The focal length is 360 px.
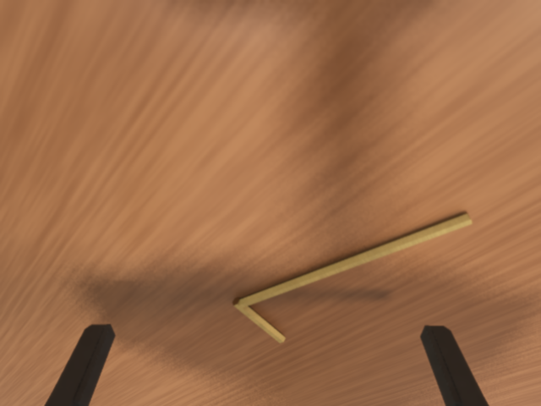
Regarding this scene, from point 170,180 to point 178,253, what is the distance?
0.086 feet

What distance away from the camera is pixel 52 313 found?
0.128 metres

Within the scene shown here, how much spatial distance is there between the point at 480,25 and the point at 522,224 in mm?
52

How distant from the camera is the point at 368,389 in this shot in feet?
0.504

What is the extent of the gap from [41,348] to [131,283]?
0.066 metres

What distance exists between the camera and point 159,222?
9.6 cm

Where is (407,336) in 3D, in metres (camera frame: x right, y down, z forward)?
(0.047, 0.046, 0.125)

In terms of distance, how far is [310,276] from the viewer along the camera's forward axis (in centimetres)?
10.4

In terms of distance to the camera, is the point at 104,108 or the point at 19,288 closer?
the point at 104,108

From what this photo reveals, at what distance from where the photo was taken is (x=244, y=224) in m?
0.095

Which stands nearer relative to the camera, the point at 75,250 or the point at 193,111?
the point at 193,111

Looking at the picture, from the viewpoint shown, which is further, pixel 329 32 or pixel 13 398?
pixel 13 398

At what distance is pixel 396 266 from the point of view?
10.2cm

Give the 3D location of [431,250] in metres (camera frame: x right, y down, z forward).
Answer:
(0.043, 0.013, 0.097)

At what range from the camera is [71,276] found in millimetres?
113

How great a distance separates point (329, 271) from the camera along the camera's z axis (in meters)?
0.101

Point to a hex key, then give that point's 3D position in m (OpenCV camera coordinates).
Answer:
(342, 266), at (0.020, 0.017, 0.099)

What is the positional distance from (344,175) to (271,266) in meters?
0.037
